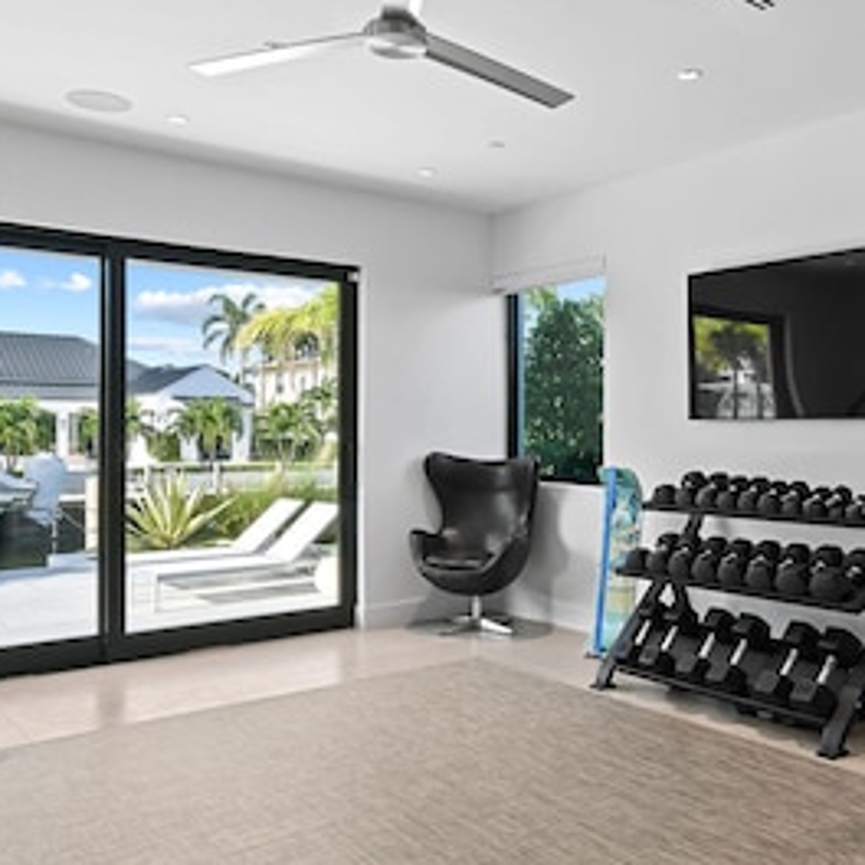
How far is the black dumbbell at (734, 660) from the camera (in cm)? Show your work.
Opposite edges: (750, 614), (731, 696)
Real size ≈ 38.2 cm
Size in the image = √((750 − 731)² + (696 − 614)²) = 84 px
Focal length ≈ 970 px
Distance from the camera = focal length × real size / size in the image = 970 × 38.2 / 84 = 441.1 cm
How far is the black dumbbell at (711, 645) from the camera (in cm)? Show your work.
Opposite edges: (723, 609), (704, 683)
Real size ≈ 35.7 cm
Size in the image = √((723 − 704)² + (683 − 609)²) = 76 px
Distance from the camera = focal length × real size / size in the image = 970 × 35.7 / 76 = 455.6 cm
